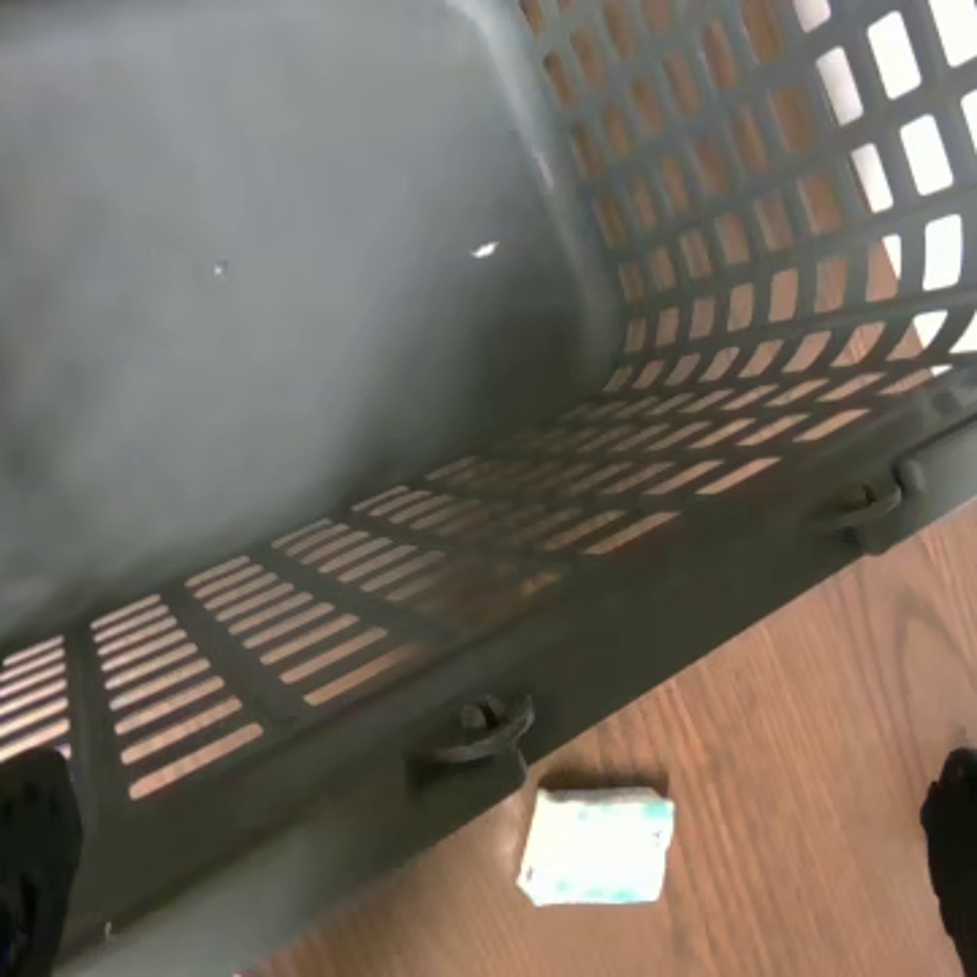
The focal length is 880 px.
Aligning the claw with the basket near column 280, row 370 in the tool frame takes 9.4 centimeters to the left and 5.2 centimeters down.
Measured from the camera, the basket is 39.1 centimeters away.
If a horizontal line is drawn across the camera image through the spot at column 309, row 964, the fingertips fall above it.
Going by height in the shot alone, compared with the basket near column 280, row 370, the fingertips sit lower.
